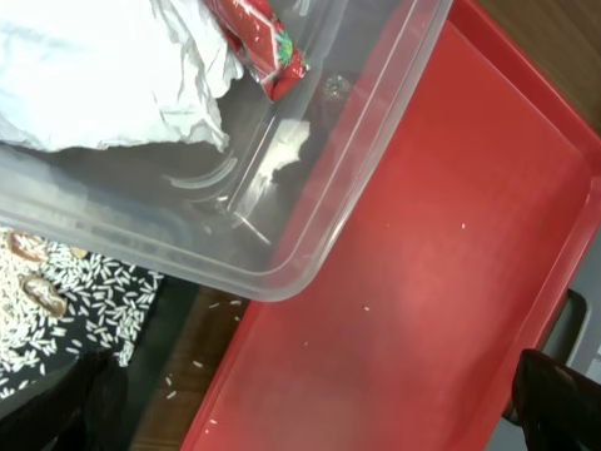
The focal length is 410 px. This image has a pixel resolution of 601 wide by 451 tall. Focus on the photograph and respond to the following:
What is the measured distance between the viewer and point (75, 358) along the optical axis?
0.757 ft

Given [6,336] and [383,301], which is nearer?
[6,336]

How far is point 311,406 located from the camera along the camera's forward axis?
0.306 metres

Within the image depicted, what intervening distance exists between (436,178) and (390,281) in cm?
8.5

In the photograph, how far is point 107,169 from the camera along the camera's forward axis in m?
0.209

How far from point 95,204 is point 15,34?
0.248 feet

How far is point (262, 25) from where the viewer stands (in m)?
0.204

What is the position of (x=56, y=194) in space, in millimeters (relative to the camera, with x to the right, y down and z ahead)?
(-102, -13, 175)

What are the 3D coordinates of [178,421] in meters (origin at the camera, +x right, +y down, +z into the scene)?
(-0.079, 0.127, 0.265)

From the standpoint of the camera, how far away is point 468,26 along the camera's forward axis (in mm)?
275

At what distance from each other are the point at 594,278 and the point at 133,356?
0.414m

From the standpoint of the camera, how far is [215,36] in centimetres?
19.5

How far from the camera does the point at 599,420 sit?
64 mm

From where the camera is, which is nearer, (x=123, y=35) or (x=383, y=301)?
(x=123, y=35)

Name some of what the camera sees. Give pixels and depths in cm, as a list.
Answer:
- white napkin (69, 63): 17.4 cm

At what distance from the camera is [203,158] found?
0.744 ft

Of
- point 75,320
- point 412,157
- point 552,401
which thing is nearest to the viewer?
point 552,401

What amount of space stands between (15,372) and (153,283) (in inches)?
3.20
